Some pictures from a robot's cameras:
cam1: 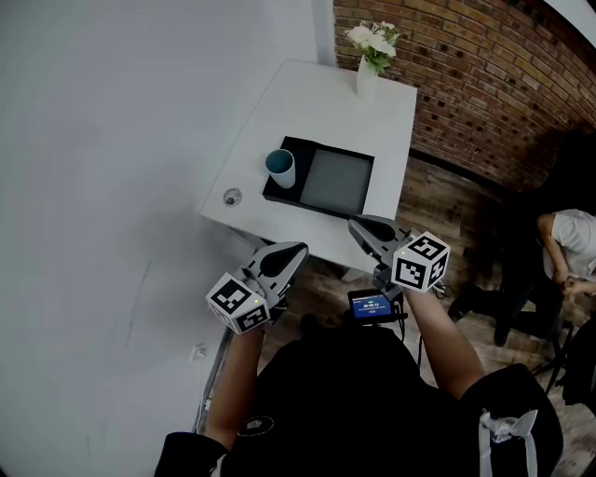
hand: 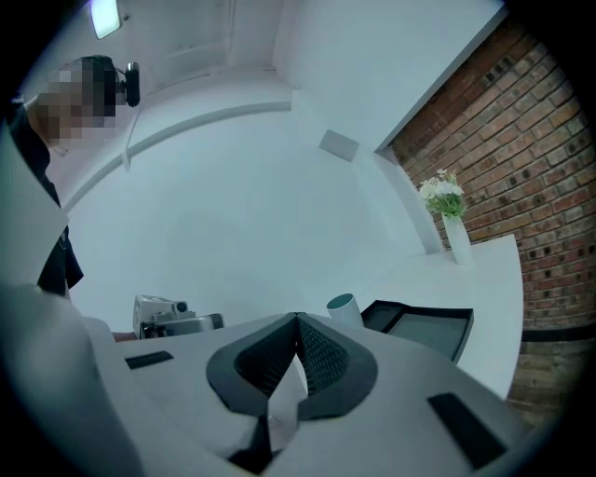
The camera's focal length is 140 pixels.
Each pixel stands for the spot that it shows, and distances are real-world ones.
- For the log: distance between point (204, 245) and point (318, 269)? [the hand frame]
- about 50.4 cm
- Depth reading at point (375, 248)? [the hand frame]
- about 70.3 cm
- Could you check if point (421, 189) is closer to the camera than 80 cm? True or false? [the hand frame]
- true
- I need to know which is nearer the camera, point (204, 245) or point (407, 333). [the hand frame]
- point (407, 333)
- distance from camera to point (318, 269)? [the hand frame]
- about 61.2 cm
